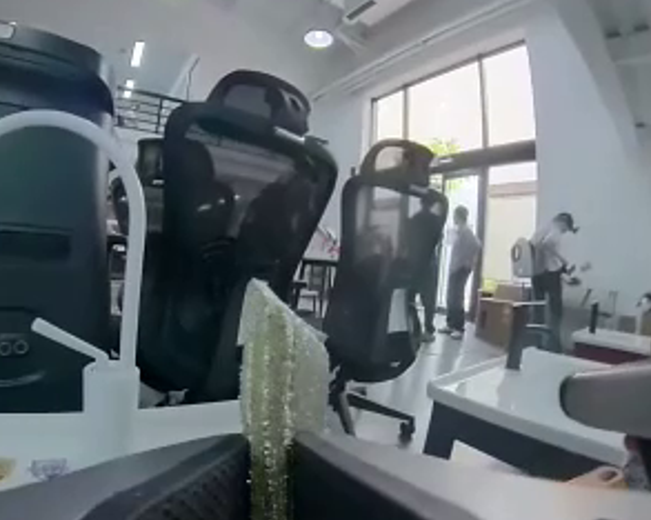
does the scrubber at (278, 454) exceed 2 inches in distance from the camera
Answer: yep
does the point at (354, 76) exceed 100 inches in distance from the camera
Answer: yep
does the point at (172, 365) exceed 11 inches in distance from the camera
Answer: yep
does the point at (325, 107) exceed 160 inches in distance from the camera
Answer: yep
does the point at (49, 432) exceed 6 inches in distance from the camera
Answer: yep
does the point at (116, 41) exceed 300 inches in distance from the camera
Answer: nope
